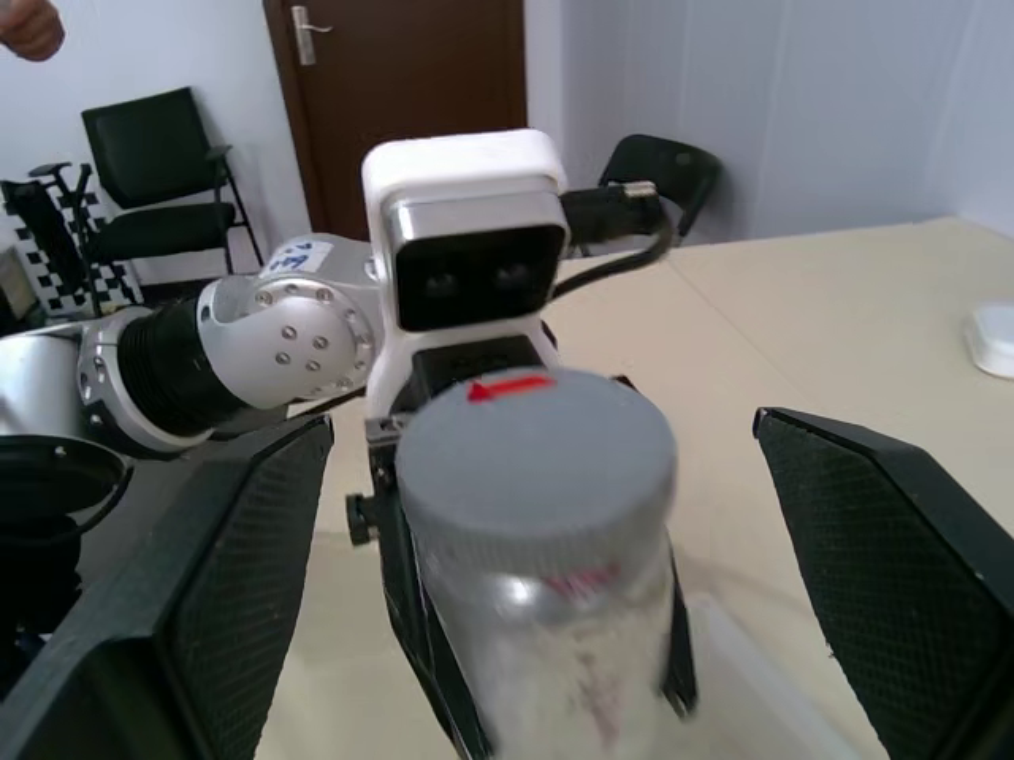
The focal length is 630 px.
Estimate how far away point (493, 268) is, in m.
0.154
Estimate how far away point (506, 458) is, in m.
0.095
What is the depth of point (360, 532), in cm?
18.6
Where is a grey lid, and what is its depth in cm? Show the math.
Pixel: (544, 482)
Opposite edges: (398, 471), (674, 471)
Apparent size = 674 - 398 = 276 px
Real size ≈ 4.3 cm
Distance from the camera = focal length × real size / apparent size = 630 × 4.3 / 276 = 9.8 cm
